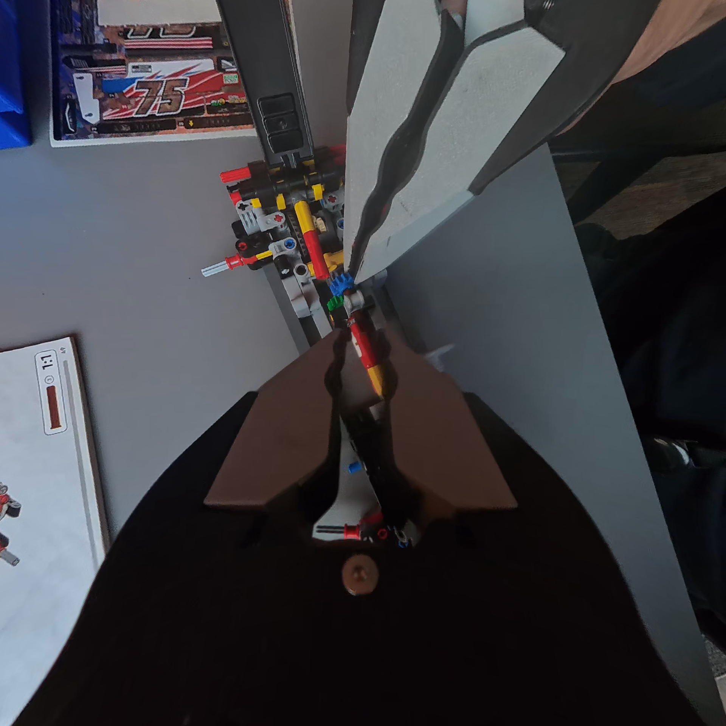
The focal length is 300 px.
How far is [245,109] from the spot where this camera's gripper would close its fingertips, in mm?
181

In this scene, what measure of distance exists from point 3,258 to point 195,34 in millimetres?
193

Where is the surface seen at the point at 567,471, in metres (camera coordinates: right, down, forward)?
(0.128, 0.068, 0.191)

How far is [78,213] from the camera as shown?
0.187 metres

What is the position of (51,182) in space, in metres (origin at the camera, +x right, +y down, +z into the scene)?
(-0.192, -0.111, 0.188)

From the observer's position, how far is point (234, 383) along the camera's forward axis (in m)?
0.182

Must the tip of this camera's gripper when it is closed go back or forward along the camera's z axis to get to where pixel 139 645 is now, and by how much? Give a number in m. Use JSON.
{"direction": "back", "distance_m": 0.110}

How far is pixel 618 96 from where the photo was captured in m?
0.255

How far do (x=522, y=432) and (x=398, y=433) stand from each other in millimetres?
146

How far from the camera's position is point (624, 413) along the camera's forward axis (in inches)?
7.83

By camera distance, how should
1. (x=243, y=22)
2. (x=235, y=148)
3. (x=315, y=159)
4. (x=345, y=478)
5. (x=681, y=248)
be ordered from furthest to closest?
(x=681, y=248)
(x=235, y=148)
(x=345, y=478)
(x=315, y=159)
(x=243, y=22)

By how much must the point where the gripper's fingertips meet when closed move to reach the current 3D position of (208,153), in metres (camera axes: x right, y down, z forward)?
(-0.101, -0.122, 0.047)

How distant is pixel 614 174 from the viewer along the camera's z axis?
34.0 centimetres

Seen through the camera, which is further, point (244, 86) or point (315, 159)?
point (315, 159)

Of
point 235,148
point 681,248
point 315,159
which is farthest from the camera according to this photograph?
point 681,248

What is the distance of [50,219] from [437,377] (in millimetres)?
248

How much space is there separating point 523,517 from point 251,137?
9.98 inches

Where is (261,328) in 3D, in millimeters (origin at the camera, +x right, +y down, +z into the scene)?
(-63, -22, 188)

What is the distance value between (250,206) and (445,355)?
0.144 meters

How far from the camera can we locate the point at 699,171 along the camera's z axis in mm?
1055

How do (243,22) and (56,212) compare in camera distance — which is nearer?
(243,22)

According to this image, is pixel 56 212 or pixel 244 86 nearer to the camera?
pixel 244 86

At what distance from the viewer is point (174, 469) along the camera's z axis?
71 mm

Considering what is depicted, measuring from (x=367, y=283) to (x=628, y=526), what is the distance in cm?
21.9

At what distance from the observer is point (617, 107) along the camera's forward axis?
254mm

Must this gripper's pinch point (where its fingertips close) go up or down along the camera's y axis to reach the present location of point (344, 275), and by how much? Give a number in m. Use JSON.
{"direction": "up", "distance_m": 0.028}

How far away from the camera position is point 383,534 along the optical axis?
0.516 ft
